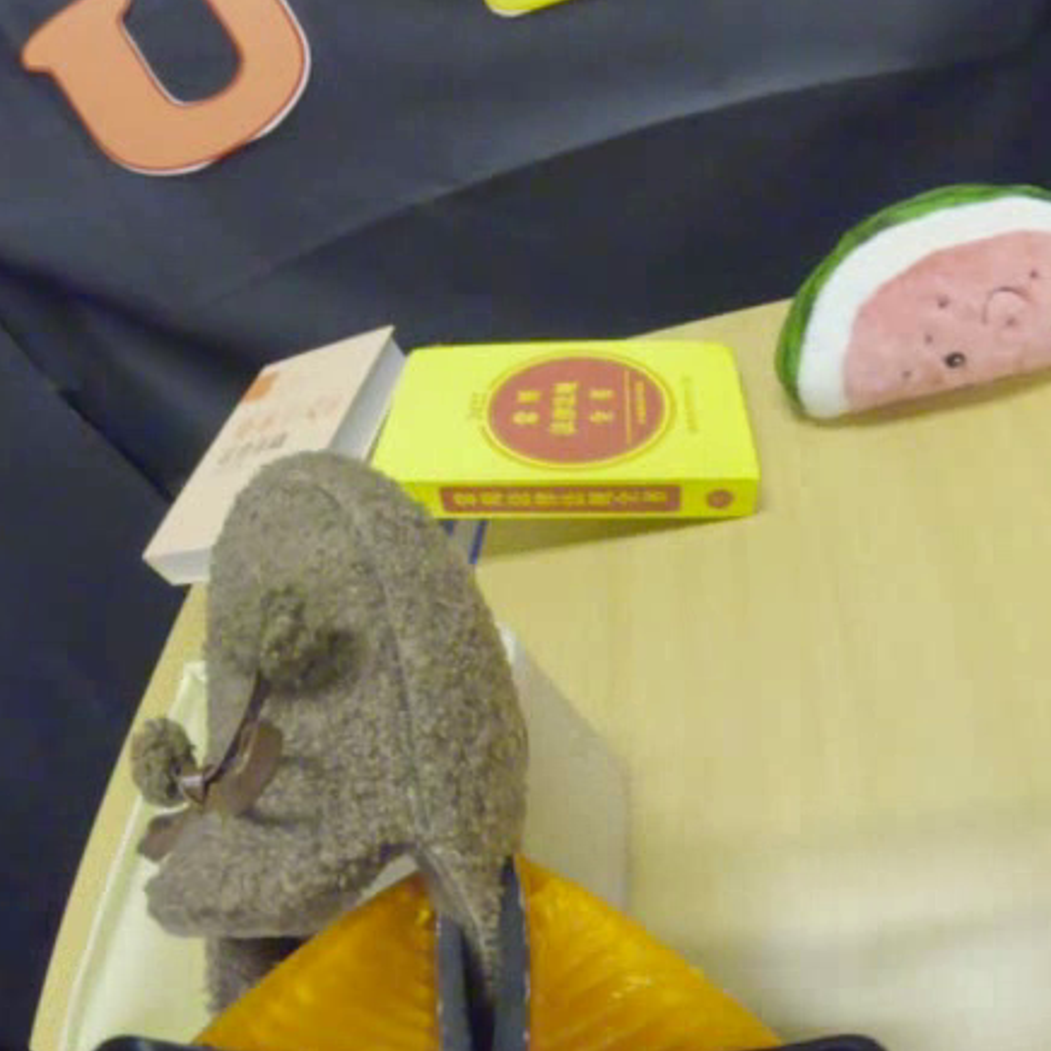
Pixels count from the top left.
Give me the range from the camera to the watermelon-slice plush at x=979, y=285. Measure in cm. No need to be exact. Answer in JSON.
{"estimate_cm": 43}
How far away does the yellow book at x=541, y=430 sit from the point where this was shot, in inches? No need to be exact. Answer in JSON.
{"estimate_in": 21}
